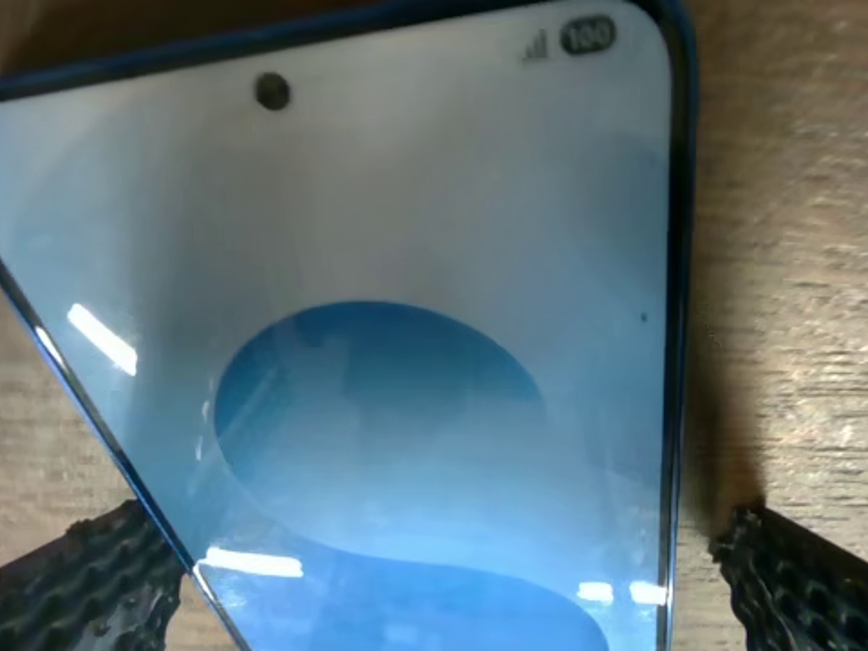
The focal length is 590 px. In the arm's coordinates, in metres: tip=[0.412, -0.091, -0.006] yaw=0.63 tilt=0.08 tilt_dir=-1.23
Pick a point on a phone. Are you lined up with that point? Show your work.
Phone: pixel (326, 225)
Going straight down, the gripper lands at: (460, 534)
Gap right in the image ~ -0.015 m
Gap up in the image ~ 0.054 m
Image right, in the arm's axes = (cos(yaw), sin(yaw)) = (cos(0.63), sin(0.63)) = (0.808, 0.589)
Image up, in the arm's axes = (-sin(yaw), cos(yaw)) = (-0.589, 0.808)
Move = gap right * image right + gap up * image up = -0.015 * (0.808, 0.589) + 0.054 * (-0.589, 0.808) = (-0.044, 0.035) m
New position = tip + move = (0.412, -0.091) + (-0.044, 0.035) = (0.368, -0.056) m
Distance to move = sqrt((-0.044)**2 + 0.035**2) = 0.056 m
Lined up (within 0.02 m)? 0.056 >= 0.02, so no
